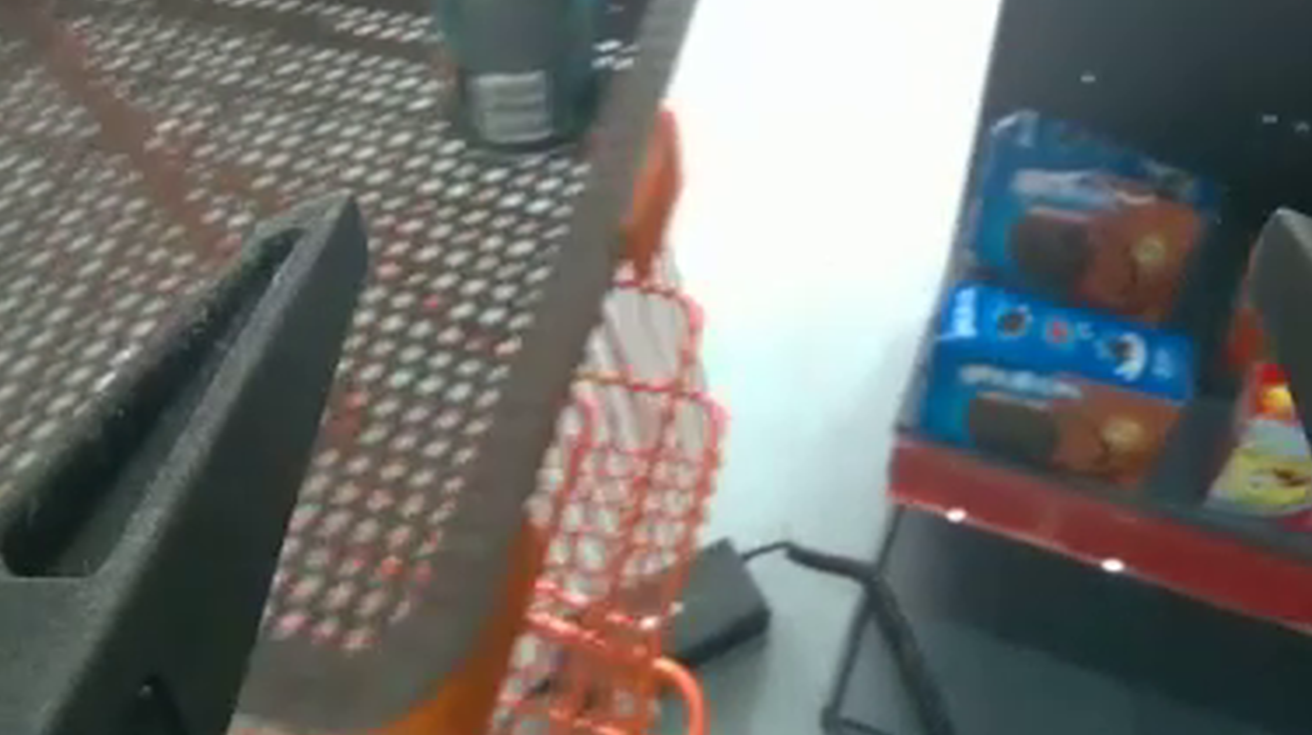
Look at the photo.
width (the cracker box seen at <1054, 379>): 129 millimetres
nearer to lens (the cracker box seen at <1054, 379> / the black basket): The black basket
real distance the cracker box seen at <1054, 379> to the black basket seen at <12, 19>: 513 millimetres
